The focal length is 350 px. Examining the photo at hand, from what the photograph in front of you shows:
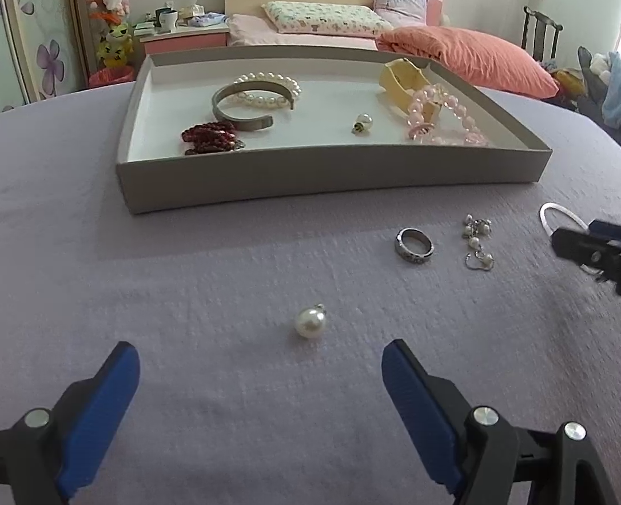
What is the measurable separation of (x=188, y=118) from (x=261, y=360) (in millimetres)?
207

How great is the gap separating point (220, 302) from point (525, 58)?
164.5cm

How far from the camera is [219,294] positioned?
0.153 metres

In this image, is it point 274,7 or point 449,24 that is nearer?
point 274,7

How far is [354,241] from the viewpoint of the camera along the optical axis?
0.186 metres

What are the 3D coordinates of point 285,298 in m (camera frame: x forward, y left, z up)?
(0.156, 0.011, -0.021)

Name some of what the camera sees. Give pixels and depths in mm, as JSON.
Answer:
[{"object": "bedspread", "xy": [92, 282], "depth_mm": 145}, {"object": "tray", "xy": [321, 179], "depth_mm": 198}]

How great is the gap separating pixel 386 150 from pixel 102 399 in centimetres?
18.2

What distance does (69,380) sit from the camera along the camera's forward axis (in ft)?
0.368

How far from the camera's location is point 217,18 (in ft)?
5.134

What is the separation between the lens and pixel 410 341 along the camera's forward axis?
0.150 meters

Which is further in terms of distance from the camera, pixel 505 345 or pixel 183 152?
pixel 183 152

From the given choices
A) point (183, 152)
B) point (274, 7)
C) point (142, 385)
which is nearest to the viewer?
point (142, 385)

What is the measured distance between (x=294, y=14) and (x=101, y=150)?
1.718 metres

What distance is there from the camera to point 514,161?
235mm

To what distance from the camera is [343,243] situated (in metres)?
0.184

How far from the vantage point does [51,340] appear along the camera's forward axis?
121mm

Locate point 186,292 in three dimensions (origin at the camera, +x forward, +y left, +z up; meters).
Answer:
(0.151, 0.056, -0.018)
